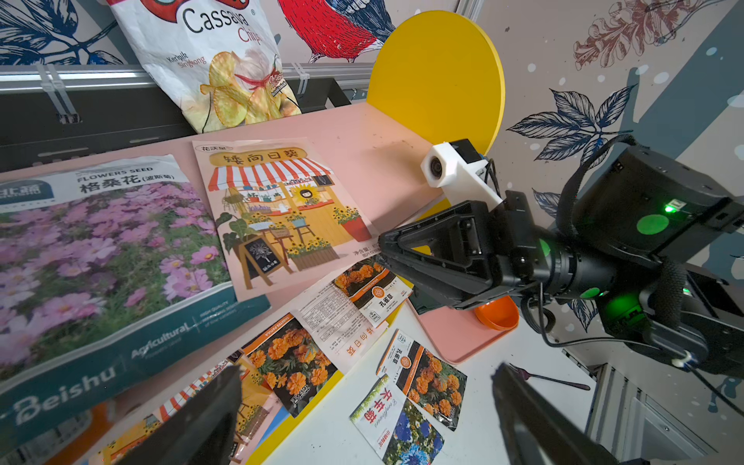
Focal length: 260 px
<question>left/right + up/down from the gripper's centerline to the flat striped-awning seed bag at 277,209
A rough figure will do. Use a full sentence.</question>
<answer>The planar move that aligns the end effector with the flat striped-awning seed bag at 277,209 is 72 millimeters left and 6 millimeters up.</answer>
<question>Determine the axial distance between the fingertips and the flat striped-awning seed bag at 277,209. A rough figure will do. Use a full sentence.</question>
<answer>The fingertips would draw even with the flat striped-awning seed bag at 277,209 after a forward move of 131 millimeters.</answer>
